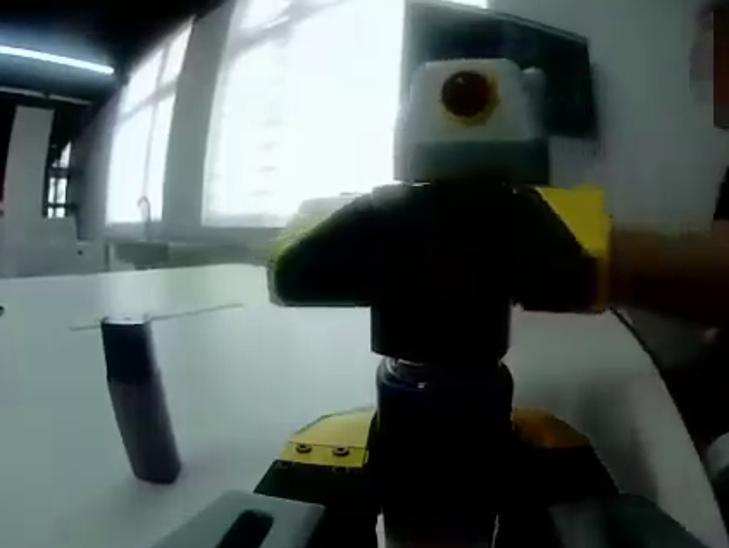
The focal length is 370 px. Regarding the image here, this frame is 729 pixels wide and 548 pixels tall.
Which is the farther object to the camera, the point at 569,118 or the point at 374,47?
the point at 374,47

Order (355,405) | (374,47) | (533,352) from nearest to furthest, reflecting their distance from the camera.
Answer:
(355,405)
(533,352)
(374,47)

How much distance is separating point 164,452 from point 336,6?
2.08m

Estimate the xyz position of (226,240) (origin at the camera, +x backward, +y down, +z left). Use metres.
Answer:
(-2.003, -0.185, 0.799)

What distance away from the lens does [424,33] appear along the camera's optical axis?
0.83 metres

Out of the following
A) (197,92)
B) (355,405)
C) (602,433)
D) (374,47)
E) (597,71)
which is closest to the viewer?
(602,433)

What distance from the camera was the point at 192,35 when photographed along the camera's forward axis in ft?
7.65

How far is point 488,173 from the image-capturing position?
0.502 feet

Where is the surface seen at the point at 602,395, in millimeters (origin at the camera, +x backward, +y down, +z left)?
(-224, 95, -176)

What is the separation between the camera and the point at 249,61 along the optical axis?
1.92 m

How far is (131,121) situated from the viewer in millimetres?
2876

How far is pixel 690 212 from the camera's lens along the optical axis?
0.78m

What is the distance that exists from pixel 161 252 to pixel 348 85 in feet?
4.01

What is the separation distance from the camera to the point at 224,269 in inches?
43.99

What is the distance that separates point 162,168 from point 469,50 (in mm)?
2460

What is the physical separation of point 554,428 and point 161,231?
9.435 feet

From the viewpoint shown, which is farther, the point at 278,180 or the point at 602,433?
the point at 278,180

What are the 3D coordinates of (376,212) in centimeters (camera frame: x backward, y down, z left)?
(-6.8, -1.1, -0.2)

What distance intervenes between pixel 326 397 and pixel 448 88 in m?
0.22

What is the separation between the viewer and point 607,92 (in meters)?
0.89

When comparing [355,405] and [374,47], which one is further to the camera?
[374,47]

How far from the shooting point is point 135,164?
275.8 cm

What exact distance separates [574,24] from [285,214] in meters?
1.51
